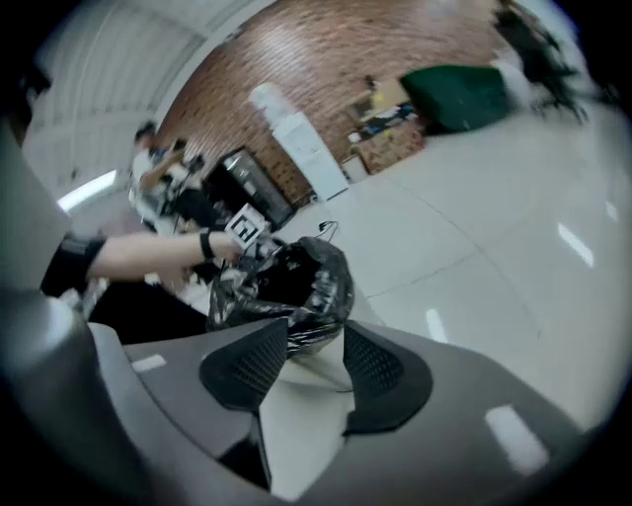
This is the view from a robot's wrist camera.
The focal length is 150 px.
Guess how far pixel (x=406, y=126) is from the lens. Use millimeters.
1011
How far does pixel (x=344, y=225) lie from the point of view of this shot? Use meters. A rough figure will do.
0.92
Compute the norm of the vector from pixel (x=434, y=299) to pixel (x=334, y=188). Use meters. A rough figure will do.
1.35
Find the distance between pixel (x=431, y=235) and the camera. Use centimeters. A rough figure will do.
48
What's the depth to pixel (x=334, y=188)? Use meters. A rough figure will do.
1.45
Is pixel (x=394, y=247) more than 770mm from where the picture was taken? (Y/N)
N
